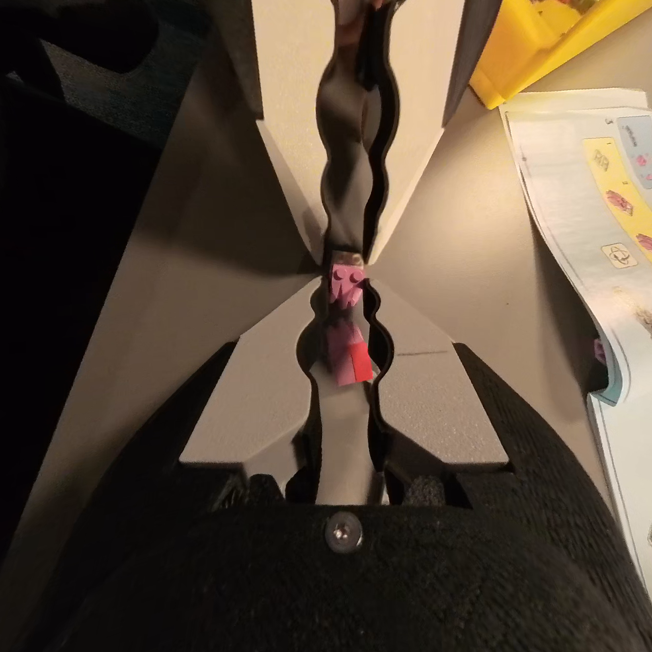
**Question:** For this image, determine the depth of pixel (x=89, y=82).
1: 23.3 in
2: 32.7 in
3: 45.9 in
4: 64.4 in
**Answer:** 2

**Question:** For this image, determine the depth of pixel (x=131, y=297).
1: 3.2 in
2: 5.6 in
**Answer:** 2

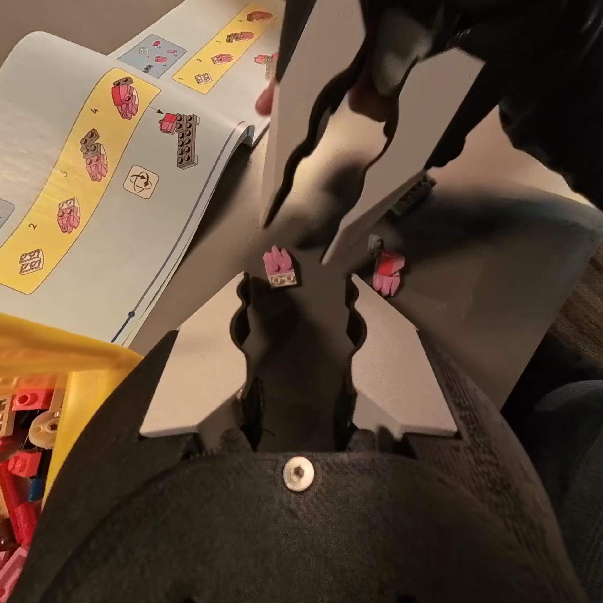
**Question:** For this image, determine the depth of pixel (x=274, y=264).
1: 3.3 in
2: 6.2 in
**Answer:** 2

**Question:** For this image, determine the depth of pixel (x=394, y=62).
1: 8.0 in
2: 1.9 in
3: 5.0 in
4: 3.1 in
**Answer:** 3

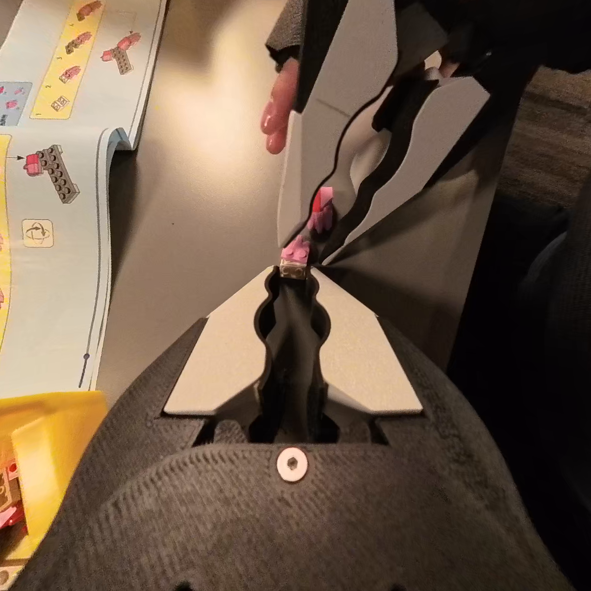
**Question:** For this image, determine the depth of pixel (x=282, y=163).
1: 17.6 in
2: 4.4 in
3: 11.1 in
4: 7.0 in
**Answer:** 4

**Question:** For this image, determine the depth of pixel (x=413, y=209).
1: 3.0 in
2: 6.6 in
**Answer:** 2

